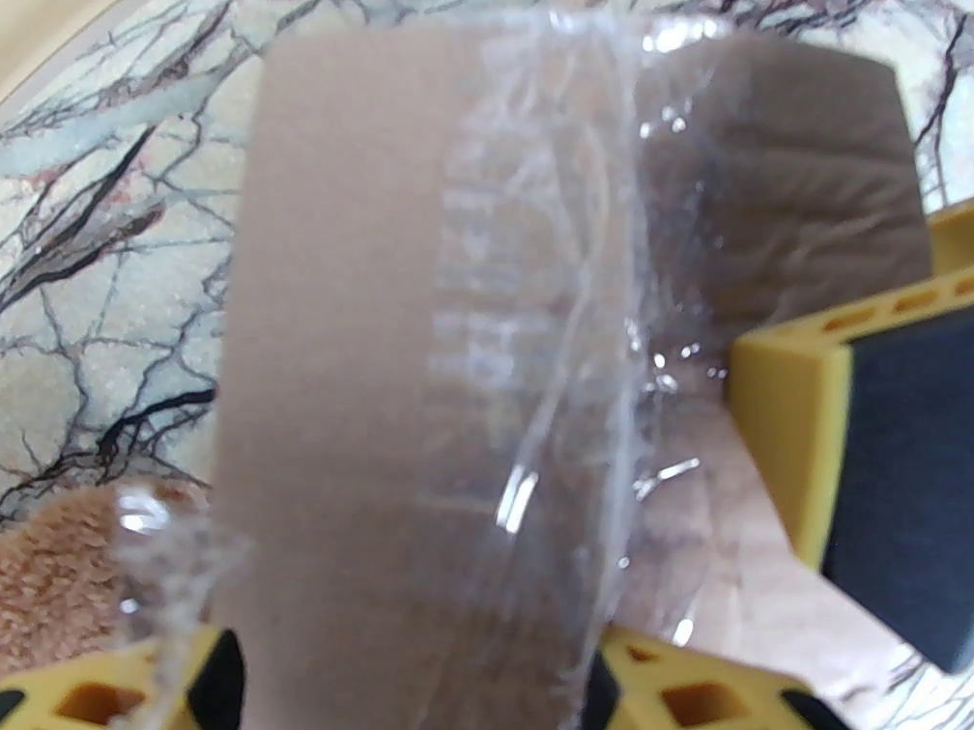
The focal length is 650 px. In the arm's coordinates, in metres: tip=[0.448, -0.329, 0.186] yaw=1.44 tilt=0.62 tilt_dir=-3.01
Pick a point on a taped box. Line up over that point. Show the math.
Taped box: at (422, 328)
Going straight down, the gripper lands at: (374, 627)
Error right in the picture ≈ 0.008 m
Error up in the picture ≈ 0.047 m
Picture right, in the arm's axes = (cos(yaw), sin(yaw)) = (cos(1.44), sin(1.44)) = (0.130, 0.991)
Picture up, in the arm's axes = (-sin(yaw), cos(yaw)) = (-0.991, 0.130)
Move = error right · picture right + error up · picture up = 0.008 · (0.130, 0.991) + 0.047 · (-0.991, 0.130) = (-0.046, 0.014) m
New position = tip + move = (0.448, -0.329) + (-0.046, 0.014) = (0.402, -0.315) m
Distance to move = √((-0.046)² + 0.014²) = 0.048 m
Lined up before the move (within 0.02 m)? 0.048 ≥ 0.02, so no
